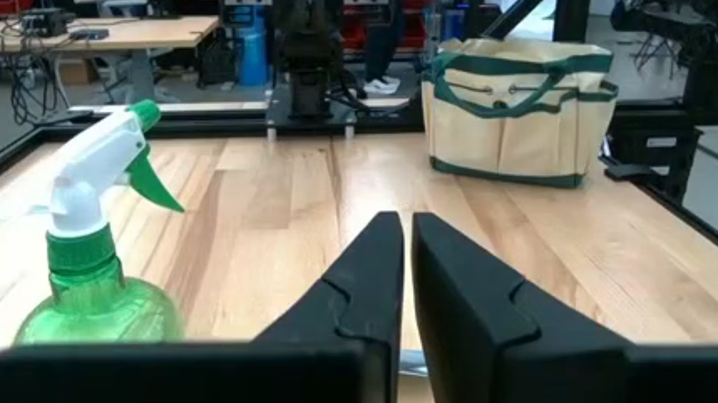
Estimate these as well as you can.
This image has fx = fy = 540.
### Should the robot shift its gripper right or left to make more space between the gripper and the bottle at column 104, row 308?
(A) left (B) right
(B) right

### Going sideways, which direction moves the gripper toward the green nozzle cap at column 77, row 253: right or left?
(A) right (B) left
(B) left

